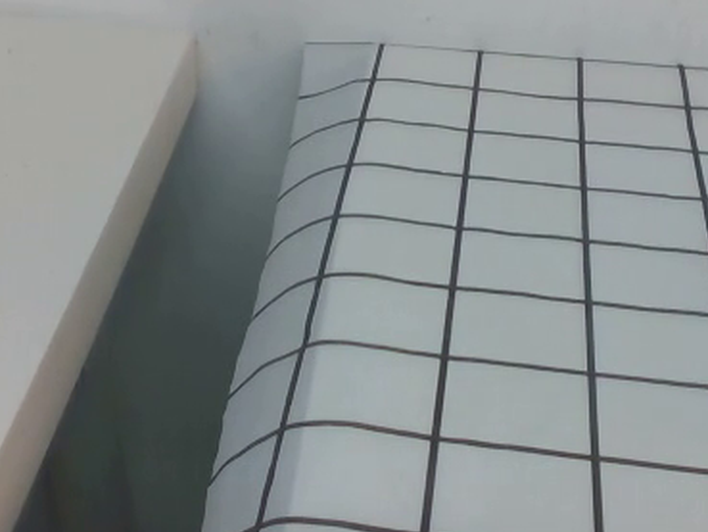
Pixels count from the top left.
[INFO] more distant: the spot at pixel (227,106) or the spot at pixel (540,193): The spot at pixel (227,106).
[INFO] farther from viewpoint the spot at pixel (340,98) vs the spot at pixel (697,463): The spot at pixel (340,98).
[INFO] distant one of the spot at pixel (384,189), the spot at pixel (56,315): The spot at pixel (384,189).
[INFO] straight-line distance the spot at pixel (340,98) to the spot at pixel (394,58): 4.7 centimeters.
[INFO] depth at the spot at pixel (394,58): 55.5 centimeters.
